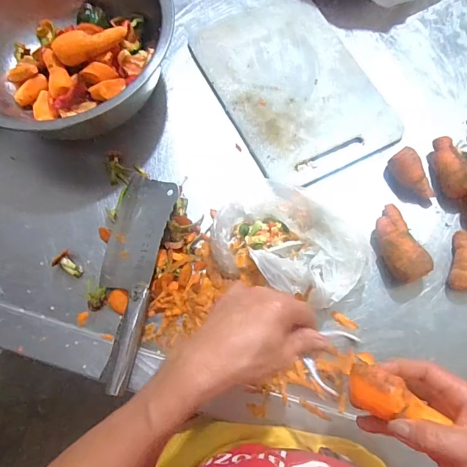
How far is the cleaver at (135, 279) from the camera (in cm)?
51.7
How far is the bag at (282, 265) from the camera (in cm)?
52.3
